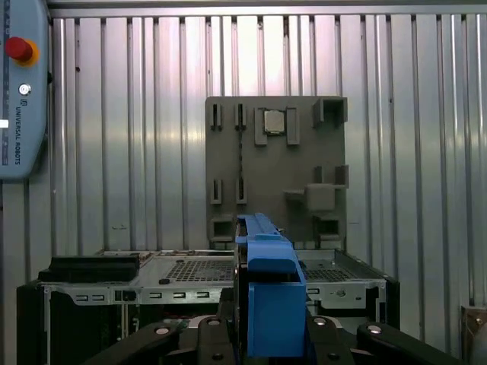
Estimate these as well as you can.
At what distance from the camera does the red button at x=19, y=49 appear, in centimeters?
approx. 39.6 cm

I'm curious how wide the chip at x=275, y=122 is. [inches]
approx. 1.2 in

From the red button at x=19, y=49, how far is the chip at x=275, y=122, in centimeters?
approx. 35.8 cm

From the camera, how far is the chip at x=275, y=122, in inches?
approx. 17.4 in

